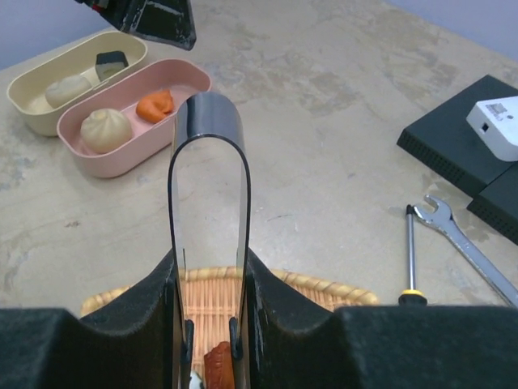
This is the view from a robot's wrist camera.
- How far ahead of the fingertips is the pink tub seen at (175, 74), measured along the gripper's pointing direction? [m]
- 0.364 metres
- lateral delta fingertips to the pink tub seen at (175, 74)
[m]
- 0.052 metres to the left
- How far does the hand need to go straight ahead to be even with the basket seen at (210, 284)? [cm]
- 7.3 centimetres
